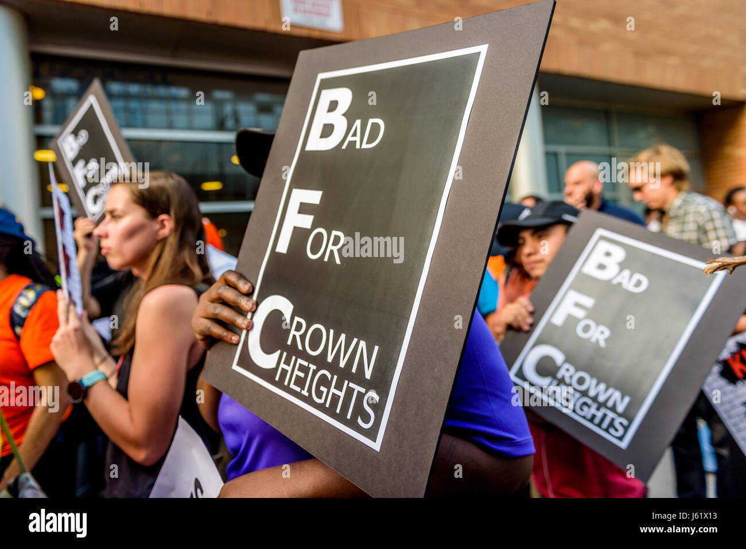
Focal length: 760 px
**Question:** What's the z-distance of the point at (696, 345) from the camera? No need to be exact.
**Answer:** 1.8 m

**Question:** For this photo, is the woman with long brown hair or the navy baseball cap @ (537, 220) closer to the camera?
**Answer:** the woman with long brown hair

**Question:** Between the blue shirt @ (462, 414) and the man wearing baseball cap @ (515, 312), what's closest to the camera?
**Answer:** the blue shirt

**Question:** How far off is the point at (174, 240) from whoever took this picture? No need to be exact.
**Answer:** 2.0 m

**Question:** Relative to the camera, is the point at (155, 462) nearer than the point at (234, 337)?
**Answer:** nope

